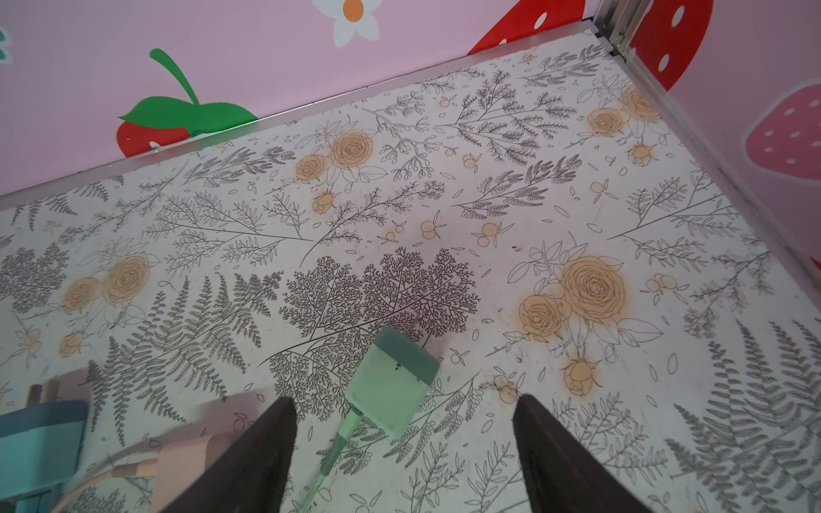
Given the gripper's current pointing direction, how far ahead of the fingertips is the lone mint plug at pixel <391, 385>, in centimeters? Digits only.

5

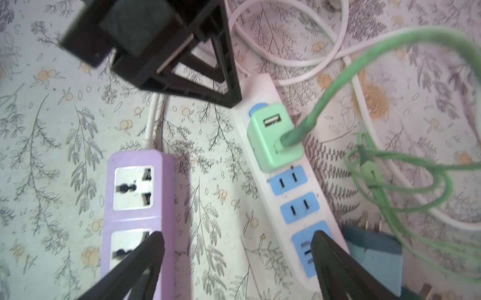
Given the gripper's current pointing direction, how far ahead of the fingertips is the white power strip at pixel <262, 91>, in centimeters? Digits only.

12

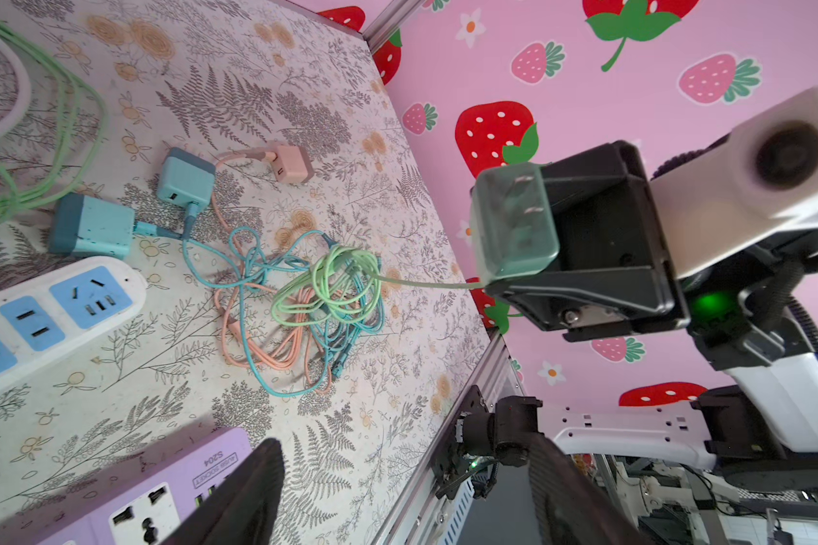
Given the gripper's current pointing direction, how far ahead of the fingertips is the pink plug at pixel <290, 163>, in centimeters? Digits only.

36

